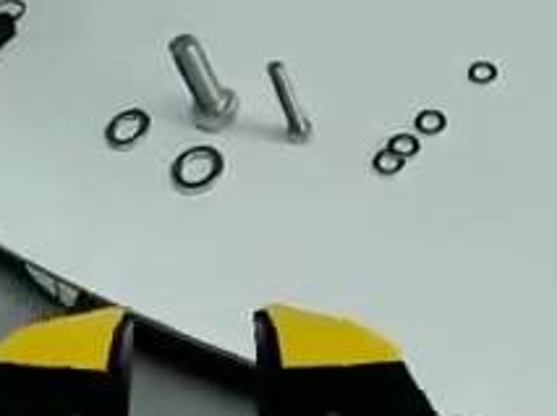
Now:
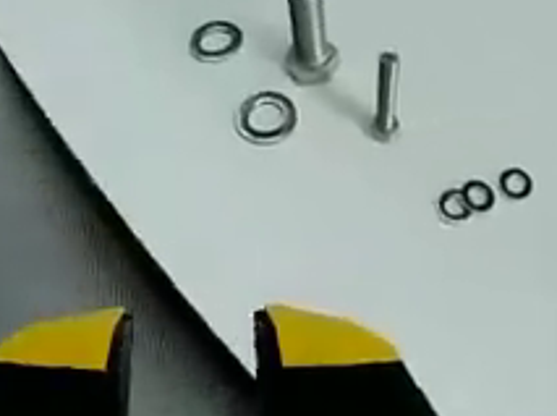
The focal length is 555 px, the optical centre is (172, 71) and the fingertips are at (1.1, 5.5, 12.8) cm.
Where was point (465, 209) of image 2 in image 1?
[398, 160]
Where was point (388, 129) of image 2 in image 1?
[303, 130]
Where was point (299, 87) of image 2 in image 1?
[213, 134]
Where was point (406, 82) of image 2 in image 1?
[297, 83]
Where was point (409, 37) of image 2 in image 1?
[288, 54]
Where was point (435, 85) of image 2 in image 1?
[325, 80]
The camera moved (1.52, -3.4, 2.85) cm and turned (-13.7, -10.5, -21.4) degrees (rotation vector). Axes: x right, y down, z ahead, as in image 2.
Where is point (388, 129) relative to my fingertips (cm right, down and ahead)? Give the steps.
In image 1: (303, 130)
Lens distortion: large, but it mostly cancels out here
Corrected for the turn = (303, 130) rotated by (13.7, 10.5, 21.4) degrees = (405, 65)
Parallax in y = 65 - 129 = -64 px
Pixels from centre = 65 - 71 = -6 px
Depth = (focal length * move down - pixels from centre * move ahead) / parallax = (555 * (-3.4) - (-6) * 2.85) / (-64) = (-1887 - (-17.1)) / (-64) = -1869.9 / (-64) = 29.2 cm
Right of the camera: about 12.0 cm
Down from the camera: about 3.3 cm
Offset = (right, down, depth) - fingertips = (12.0, 3.3, 29.2) - (1.1, 5.5, 12.8) = (10.9, -2.2, 16.4) cm
Between the fingers? no
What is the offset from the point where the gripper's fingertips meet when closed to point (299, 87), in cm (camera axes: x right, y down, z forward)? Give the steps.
In image 1: (213, 134)
Lens distortion: small
Corrected for the turn = (213, 134) rotated by (13.7, 10.5, 21.4) degrees = (314, 34)
Parallax in y = 34 - 87 = -53 px
Pixels from centre = 34 - 71 = -37 px
Depth = (focal length * move down - pixels from centre * move ahead) / parallax = (555 * (-3.4) - (-37) * 2.85) / (-53) = (-1887 - (-105.45)) / (-53) = -1781.55 / (-53) = 33.6 cm
Right of the camera = (x - centre x) * depth / focal length = (299 - 172) * 33.6 / 555 = 7.7 cm
Down from the camera = (y - centre y) * depth / focal length = (87 - 71) * 33.6 / 555 = 1.0 cm
Offset = (right, down, depth) - fingertips = (7.7, 1.0, 33.6) - (1.1, 5.5, 12.8) = (6.6, -4.5, 20.8) cm
Between the fingers? no
